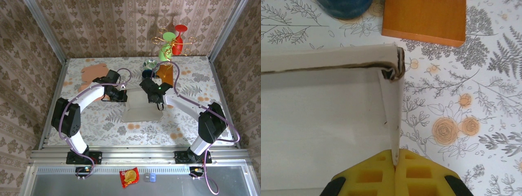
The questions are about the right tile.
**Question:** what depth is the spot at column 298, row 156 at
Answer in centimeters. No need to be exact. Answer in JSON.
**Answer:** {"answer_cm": 18}

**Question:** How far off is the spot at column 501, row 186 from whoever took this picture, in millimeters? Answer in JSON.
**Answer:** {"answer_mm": 233}

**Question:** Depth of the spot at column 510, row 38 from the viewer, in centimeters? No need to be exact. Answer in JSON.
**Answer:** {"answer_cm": 26}

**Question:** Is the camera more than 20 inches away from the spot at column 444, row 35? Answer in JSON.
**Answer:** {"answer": false}

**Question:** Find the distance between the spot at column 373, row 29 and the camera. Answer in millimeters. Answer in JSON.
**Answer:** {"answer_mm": 226}

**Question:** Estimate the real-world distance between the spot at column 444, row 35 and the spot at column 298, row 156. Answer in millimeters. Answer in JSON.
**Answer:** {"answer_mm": 242}

